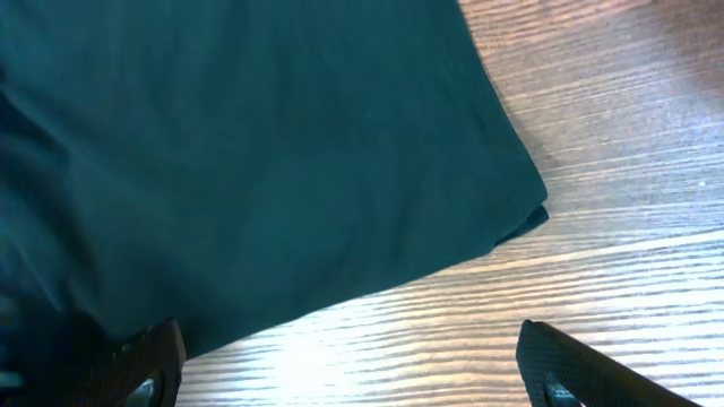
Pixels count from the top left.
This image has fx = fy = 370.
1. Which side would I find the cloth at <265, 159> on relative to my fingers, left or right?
Pretty sure it's left.
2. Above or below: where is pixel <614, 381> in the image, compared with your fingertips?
In the image, pixel <614, 381> is below the fingertips.
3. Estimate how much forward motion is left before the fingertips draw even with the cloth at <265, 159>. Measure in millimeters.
Close to 166 mm.
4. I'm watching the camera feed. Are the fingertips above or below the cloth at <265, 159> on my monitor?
In the 2D image, the fingertips are below the cloth at <265, 159>.
